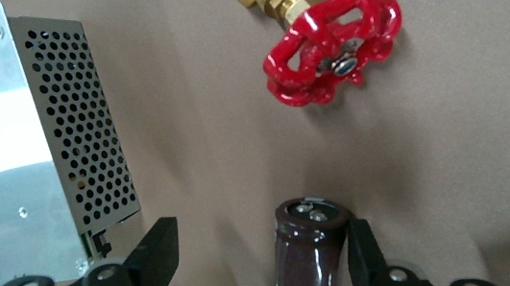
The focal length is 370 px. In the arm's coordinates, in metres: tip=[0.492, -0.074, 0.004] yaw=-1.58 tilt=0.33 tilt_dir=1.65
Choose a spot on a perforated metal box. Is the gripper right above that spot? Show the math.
Perforated metal box: at (61, 149)
Spot straight below the gripper: (271, 233)
Offset right in the picture: about -0.089 m
Offset up in the picture: about 0.043 m
Picture right, in the arm's axes = (cos(yaw), sin(yaw)) = (cos(-1.58), sin(-1.58)) = (-0.009, -1.000)
Picture up, in the arm's axes = (-sin(yaw), cos(yaw)) = (1.000, -0.009)
Move = offset right * picture right + offset up * picture up = -0.089 * (-0.009, -1.000) + 0.043 * (1.000, -0.009) = (0.044, 0.089) m
Goal = tip + move = (0.492, -0.074) + (0.044, 0.089) = (0.536, 0.015) m
Length of the move = sqrt(0.044^2 + 0.089^2) = 0.099 m
Lined up (within 0.02 m)? 0.099 >= 0.02, so no
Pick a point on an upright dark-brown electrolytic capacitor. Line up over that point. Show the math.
Upright dark-brown electrolytic capacitor: at (306, 274)
Spot straight below the gripper: (271, 233)
Offset right in the picture: about 0.025 m
Offset up in the picture: about -0.001 m
Picture right, in the arm's axes = (cos(yaw), sin(yaw)) = (cos(-1.58), sin(-1.58)) = (-0.009, -1.000)
Picture up, in the arm's axes = (-sin(yaw), cos(yaw)) = (1.000, -0.009)
Move = offset right * picture right + offset up * picture up = 0.025 * (-0.009, -1.000) + (-0.001) * (1.000, -0.009) = (-0.001, -0.025) m
Goal = tip + move = (0.492, -0.074) + (-0.001, -0.025) = (0.491, -0.099) m
Length of the move = sqrt((-0.001)^2 + (-0.025)^2) = 0.025 m
Lined up to begin with (within 0.02 m)? 0.025 >= 0.02, so no
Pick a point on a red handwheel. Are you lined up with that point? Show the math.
Red handwheel: at (330, 43)
Spot straight below the gripper: (271, 233)
Offset right in the picture: about 0.039 m
Offset up in the picture: about 0.086 m
Picture right, in the arm's axes = (cos(yaw), sin(yaw)) = (cos(-1.58), sin(-1.58)) = (-0.009, -1.000)
Picture up, in the arm's axes = (-sin(yaw), cos(yaw)) = (1.000, -0.009)
Move = offset right * picture right + offset up * picture up = 0.039 * (-0.009, -1.000) + 0.086 * (1.000, -0.009) = (0.086, -0.040) m
Goal = tip + move = (0.492, -0.074) + (0.086, -0.040) = (0.578, -0.114) m
Length of the move = sqrt(0.086^2 + (-0.040)^2) = 0.095 m
Lined up (within 0.02 m)? 0.095 >= 0.02, so no
